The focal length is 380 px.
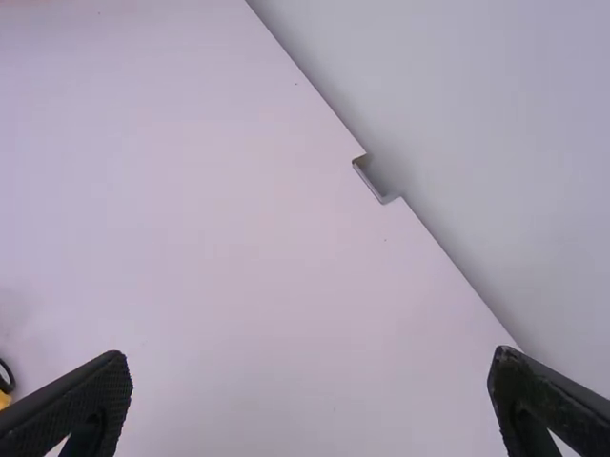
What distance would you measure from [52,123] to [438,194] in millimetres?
397

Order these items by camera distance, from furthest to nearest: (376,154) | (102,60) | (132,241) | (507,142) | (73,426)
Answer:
(376,154) > (102,60) > (507,142) > (132,241) > (73,426)

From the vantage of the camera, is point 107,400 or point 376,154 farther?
point 376,154

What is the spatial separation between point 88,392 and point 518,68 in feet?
1.189

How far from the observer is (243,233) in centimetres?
35.3

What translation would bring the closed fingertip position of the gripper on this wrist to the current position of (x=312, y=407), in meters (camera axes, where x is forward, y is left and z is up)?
(0.208, -0.004, -0.108)

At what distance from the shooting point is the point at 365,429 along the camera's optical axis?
1.012ft

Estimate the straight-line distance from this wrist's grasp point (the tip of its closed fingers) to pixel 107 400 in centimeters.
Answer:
4.7

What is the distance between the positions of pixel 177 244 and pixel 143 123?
5.41 inches

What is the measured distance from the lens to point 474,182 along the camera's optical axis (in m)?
0.382

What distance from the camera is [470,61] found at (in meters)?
0.335

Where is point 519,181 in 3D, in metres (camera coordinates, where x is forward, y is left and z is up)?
(0.345, -0.198, 0.048)

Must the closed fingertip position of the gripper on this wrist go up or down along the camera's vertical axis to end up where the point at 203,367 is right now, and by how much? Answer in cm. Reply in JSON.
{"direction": "down", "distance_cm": 7.1}

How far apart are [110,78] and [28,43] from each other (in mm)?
83

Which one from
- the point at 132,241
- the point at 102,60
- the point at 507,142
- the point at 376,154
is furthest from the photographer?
the point at 376,154

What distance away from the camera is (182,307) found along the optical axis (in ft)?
1.007

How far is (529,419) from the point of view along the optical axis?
81 mm

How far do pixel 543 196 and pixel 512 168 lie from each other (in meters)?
0.037

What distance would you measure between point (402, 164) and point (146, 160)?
11.09 inches

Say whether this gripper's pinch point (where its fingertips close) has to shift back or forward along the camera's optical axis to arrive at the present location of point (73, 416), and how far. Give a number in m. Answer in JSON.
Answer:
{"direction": "back", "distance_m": 0.021}

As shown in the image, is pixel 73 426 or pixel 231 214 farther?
pixel 231 214

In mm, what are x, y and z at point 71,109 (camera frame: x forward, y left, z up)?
(355, 225, 119)

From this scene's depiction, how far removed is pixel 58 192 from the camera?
1.040 feet

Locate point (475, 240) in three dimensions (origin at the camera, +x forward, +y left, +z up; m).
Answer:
(0.409, -0.186, -0.008)

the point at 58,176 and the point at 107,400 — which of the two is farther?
the point at 58,176

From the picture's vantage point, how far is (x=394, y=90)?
41.2cm

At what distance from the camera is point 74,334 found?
275 mm
